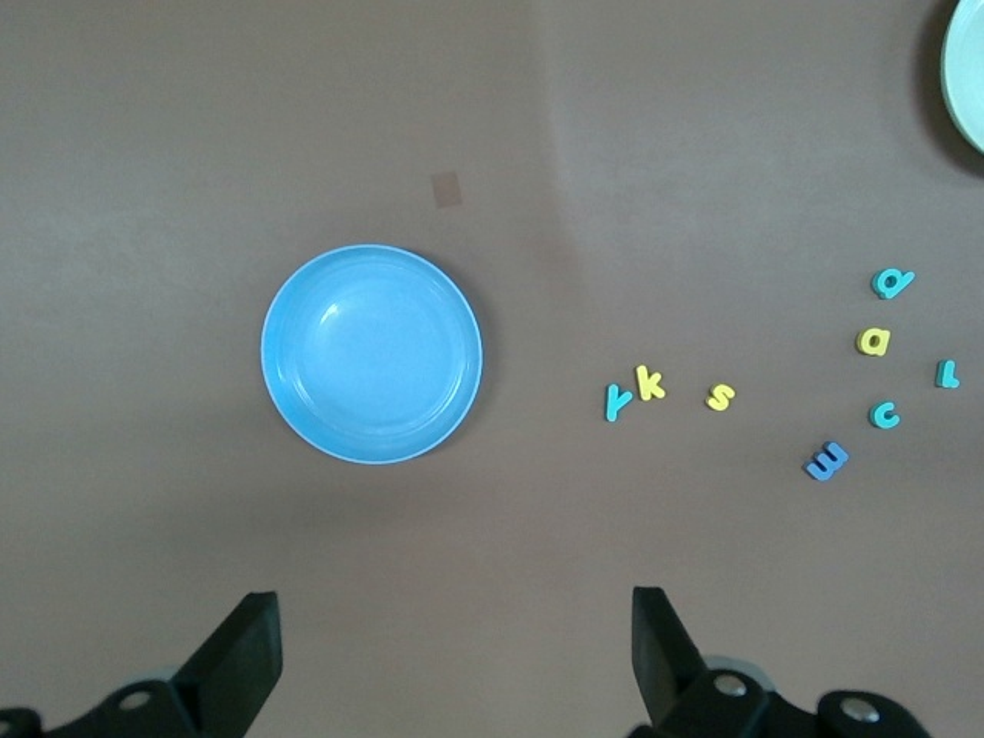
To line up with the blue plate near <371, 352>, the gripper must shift left.
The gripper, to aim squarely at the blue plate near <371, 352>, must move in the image up.
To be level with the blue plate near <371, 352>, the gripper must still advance thirty-nine centimetres.
